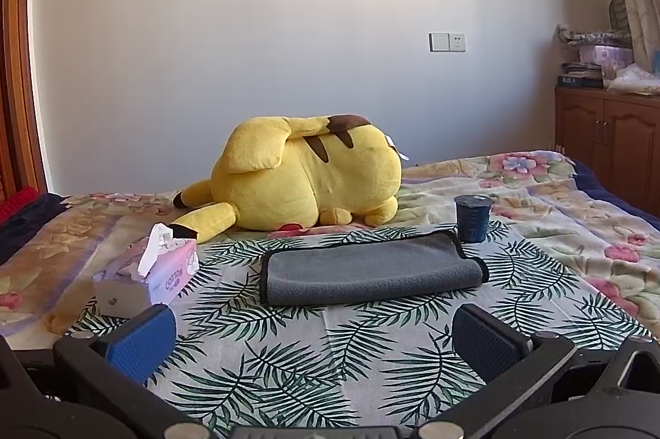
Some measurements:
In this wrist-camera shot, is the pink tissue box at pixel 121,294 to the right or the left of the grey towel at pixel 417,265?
left
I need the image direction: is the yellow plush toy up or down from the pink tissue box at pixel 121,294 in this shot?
up
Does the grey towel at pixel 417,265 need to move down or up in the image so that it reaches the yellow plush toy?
up
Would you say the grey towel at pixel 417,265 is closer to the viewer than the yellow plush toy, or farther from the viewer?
closer
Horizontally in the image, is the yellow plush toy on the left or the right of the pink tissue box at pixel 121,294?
right
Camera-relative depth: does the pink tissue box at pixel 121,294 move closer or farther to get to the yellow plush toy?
farther
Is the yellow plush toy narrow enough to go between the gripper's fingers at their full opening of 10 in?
yes
